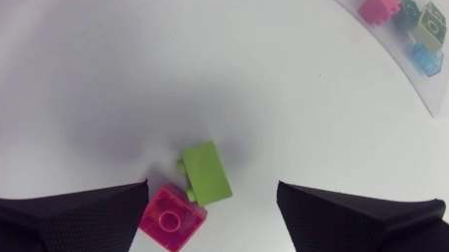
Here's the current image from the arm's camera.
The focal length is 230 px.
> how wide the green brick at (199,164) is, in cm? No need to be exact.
2 centimetres
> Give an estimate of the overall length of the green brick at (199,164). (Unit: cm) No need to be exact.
3 centimetres
